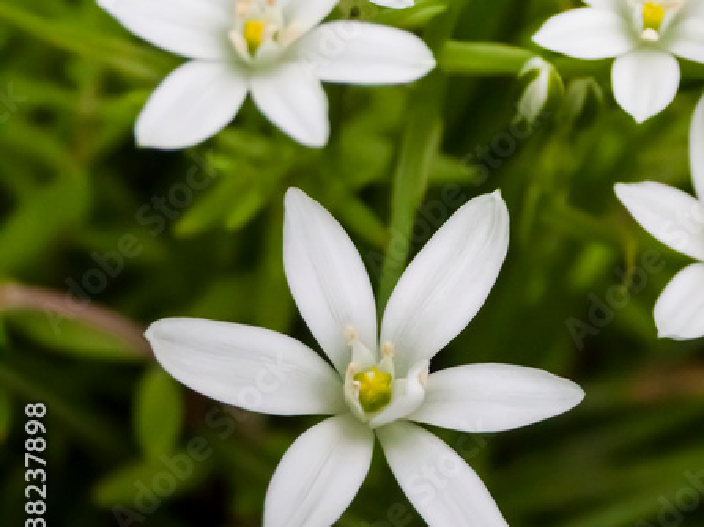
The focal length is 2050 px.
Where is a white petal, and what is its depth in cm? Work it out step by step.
Pixel: (246, 367)
Edges: (147, 337), (342, 395)
Apparent size = sqrt((342 - 147)^2 + (395 - 337)^2) = 203 px
Physical size: about 1.9 cm
Depth = focal length * physical size / apparent size = 2050 * 1.9 / 203 = 19.2 cm
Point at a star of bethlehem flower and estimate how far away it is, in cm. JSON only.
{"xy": [377, 381], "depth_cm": 19.8}
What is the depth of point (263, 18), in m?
0.20
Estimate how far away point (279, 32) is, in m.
0.20
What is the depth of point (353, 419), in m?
0.20
